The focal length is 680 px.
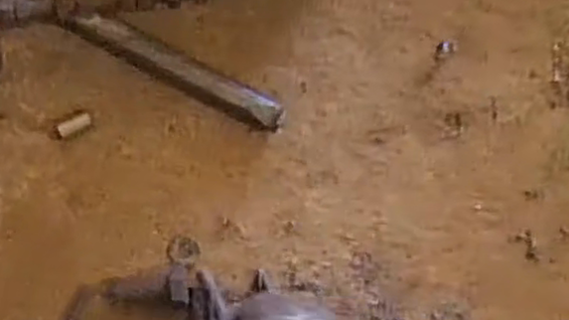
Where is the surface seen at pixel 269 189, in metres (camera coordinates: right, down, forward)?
(-0.010, 0.017, 0.400)

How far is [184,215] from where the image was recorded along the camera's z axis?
39.7 cm

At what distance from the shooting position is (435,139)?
0.417m

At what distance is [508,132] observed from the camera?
0.421m

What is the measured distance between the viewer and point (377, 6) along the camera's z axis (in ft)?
1.330

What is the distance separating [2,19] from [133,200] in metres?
0.128

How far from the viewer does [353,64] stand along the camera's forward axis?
0.406m

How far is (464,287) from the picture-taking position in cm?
42.1

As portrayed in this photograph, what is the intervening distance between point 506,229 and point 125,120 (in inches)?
8.99

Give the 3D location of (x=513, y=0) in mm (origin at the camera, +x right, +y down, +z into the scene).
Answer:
(122, -88, 416)

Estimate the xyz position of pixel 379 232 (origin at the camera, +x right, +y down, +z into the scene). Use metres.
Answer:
(0.053, 0.043, 0.414)

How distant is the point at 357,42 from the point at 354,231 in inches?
4.26

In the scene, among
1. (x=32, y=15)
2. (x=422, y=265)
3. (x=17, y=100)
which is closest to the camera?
(x=32, y=15)

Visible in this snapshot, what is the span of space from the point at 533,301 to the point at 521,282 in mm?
13

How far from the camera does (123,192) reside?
0.392 meters

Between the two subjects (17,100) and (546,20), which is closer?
(17,100)

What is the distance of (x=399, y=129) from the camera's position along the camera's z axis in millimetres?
414

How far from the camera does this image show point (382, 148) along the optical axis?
0.413 meters

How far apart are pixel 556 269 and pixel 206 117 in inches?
8.57

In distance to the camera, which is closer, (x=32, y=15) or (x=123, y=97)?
(x=32, y=15)

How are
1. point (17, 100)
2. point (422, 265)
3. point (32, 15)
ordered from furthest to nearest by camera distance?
point (422, 265) > point (17, 100) > point (32, 15)

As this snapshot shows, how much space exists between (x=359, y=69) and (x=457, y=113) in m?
0.061

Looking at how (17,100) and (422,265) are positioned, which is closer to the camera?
(17,100)
